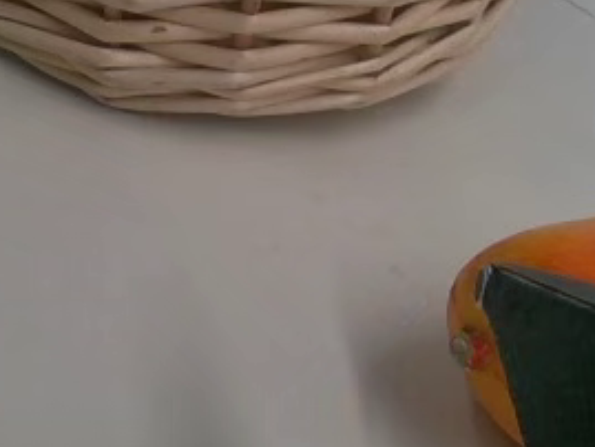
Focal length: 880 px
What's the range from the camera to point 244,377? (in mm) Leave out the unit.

179

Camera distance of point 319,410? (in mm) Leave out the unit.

178

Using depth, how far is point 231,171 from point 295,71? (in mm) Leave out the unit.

30

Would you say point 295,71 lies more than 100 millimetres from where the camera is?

Yes.

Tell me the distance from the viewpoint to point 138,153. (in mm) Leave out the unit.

218

